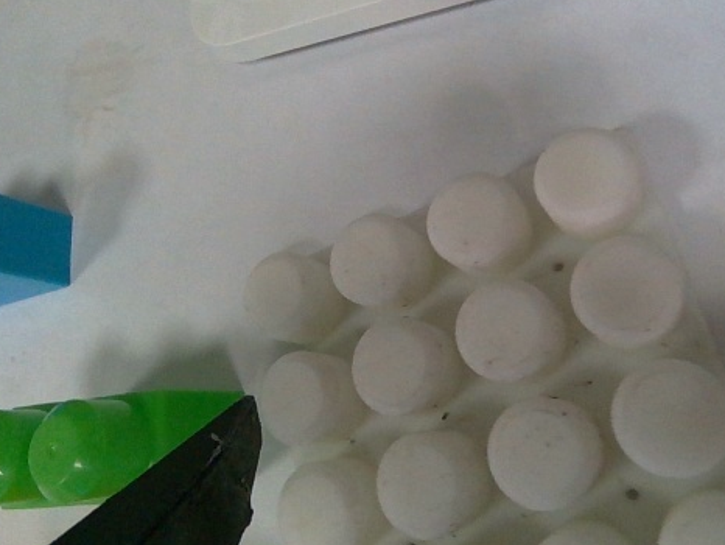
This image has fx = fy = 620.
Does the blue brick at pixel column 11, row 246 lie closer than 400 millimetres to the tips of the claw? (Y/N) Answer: Y.
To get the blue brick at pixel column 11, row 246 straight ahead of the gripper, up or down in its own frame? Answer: Down.
